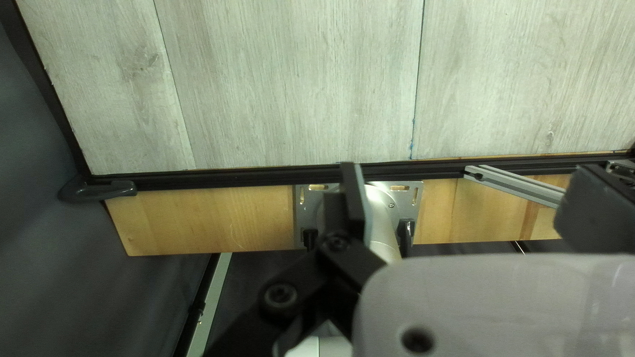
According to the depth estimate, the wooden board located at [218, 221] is 22.3 inches from the camera.
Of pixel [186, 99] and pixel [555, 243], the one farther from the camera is pixel [555, 243].
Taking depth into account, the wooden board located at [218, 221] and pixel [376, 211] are 10.0 inches apart.
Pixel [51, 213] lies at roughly 18.8 inches from the camera.
